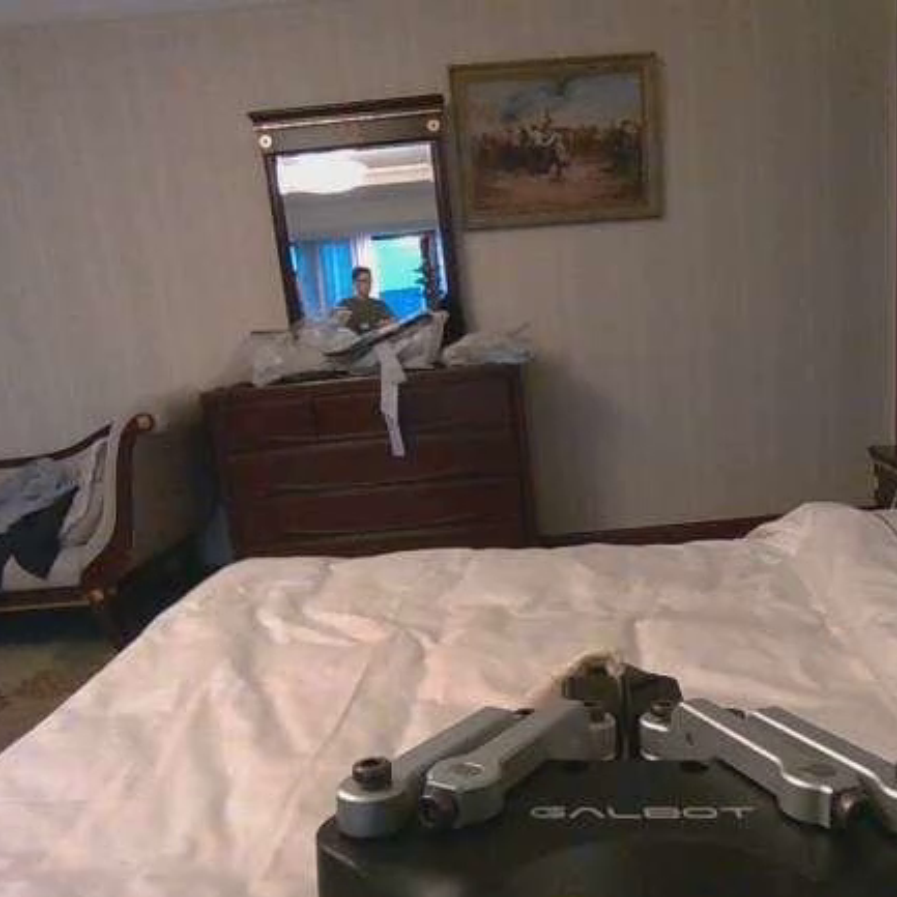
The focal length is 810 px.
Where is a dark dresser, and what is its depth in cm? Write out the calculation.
Location: (315, 485)
Endpoints: (219, 478), (527, 453)
Span in pixels = sqrt((527 - 219)^2 + (478 - 453)^2) = 309 px
True span: about 115.4 cm
Distance from the camera = focal length * true span / span in pixels = 810 * 115.4 / 309 = 302.5 cm
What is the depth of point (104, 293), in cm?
333.1
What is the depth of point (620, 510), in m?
3.613
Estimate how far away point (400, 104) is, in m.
3.145
